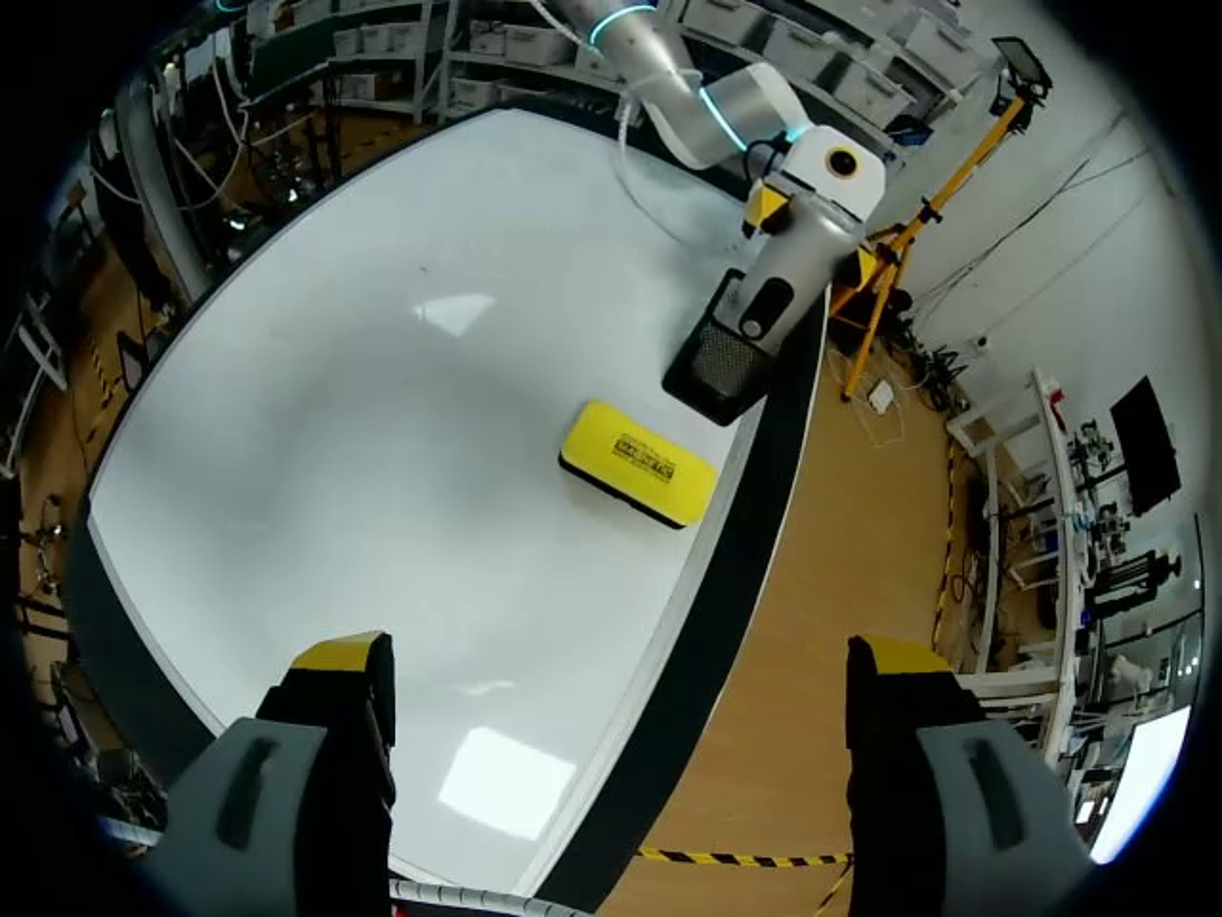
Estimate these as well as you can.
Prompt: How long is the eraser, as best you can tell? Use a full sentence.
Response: Measured along its longest side, the eraser is about 11.2 cm.

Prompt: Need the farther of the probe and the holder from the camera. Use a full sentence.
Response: In this photo, of the probe and the holder, the more distant one is the holder.

